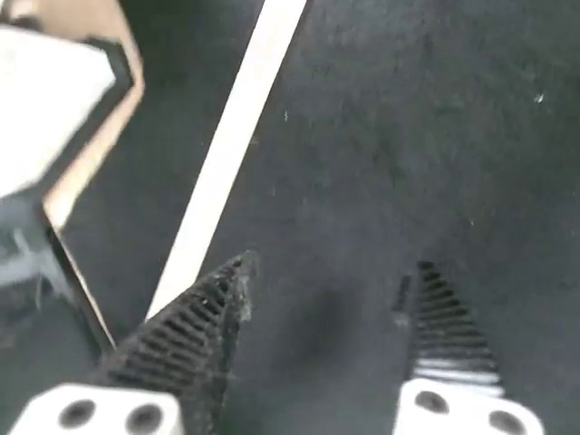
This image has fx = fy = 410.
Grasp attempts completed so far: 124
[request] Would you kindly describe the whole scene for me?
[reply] The camera looks down past two black, ridged gripper fingers with white bases at a dark surface with a few small specks. A long, pale, straight strip runs diagonally across the surface. At the left there is a partly visible object with white, black and tan parts.
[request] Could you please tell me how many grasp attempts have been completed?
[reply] 124 grasp attempts
[request] How far into the scene is the point seen at <227, 154>, counting from the camera? Reply in plain English.
[reply] 0.15 meters.
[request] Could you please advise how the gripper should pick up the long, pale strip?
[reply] Close the fingers gently across its narrow width, keeping clear of the object at the left.
[request] Can you tell me which is farther away, the point at <356, 34> or the point at <513, 235>? Reply in plain English.
[reply] The point at <513, 235> is deeper.
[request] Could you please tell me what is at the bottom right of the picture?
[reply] It is one of the gripper's fingers, black and ridged with a white base.
